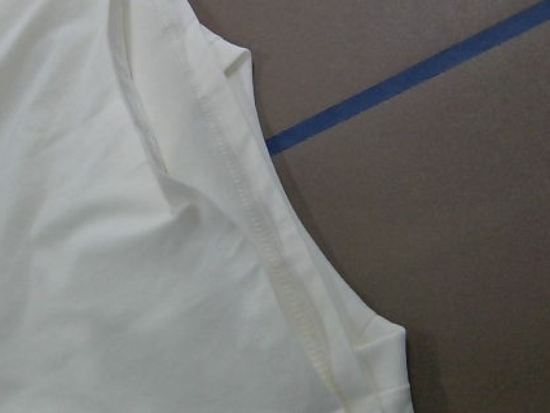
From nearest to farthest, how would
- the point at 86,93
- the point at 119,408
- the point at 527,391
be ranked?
the point at 527,391 < the point at 119,408 < the point at 86,93

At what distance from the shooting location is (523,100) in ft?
0.881

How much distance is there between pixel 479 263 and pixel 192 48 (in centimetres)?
19.3

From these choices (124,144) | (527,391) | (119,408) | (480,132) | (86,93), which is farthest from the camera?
(86,93)

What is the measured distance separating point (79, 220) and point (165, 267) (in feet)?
0.211

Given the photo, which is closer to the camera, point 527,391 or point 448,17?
point 527,391

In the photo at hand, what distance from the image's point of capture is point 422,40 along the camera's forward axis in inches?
11.50

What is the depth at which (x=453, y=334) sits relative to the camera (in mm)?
256

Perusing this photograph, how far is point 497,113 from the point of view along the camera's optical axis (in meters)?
0.271

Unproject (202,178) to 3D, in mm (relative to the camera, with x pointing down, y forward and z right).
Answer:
(-15, 311, -38)

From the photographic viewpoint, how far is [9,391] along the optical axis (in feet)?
1.038

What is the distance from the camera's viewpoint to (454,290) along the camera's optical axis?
0.260m

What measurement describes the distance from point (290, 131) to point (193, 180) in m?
0.057

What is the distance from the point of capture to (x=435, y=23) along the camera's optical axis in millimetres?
292

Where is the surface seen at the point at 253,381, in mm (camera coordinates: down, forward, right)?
(80, 276, -10)

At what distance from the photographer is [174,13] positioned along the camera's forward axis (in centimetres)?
35.3

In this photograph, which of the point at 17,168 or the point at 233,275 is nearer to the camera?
the point at 233,275

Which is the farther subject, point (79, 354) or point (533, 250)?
point (79, 354)

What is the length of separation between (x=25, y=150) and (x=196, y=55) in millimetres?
129

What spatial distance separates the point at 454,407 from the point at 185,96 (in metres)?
0.205

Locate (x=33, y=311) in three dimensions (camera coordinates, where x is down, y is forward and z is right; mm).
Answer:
(58, 326, -134)

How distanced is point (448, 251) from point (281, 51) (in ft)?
0.449

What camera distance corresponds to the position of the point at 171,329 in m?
0.297
